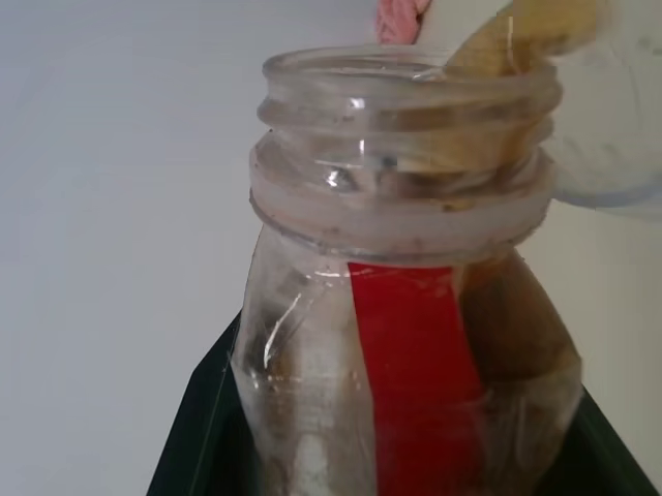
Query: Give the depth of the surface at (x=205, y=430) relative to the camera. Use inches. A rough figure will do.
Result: Approximately 2 in.
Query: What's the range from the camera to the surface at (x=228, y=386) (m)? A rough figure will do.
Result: Estimated at 0.06 m.
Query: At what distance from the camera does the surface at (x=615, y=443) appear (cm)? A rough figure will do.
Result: The surface at (x=615, y=443) sits about 7 cm away.
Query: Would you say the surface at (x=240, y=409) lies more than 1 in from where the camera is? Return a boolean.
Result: True
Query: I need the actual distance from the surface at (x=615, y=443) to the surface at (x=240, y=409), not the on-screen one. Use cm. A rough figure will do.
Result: About 6 cm apart.
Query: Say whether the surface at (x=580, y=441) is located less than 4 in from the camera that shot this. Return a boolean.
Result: True
